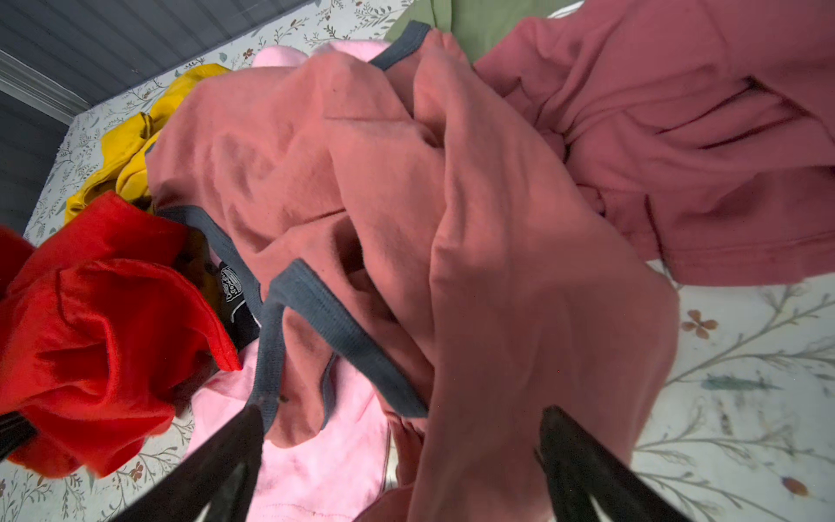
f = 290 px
* **vertical fingertip jog to the rose garment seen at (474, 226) in wrist frame:** up by 4.1 cm
* **the rose garment horizontal offset from tool tip:** right by 3.2 cm
* **fingers to the rose garment forward along the tool axis:** 5.4 cm
* **forward end effector travel left to the cloth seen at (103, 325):** 7.4 cm
* **the cloth offset from gripper (L/R):** left by 17.1 cm
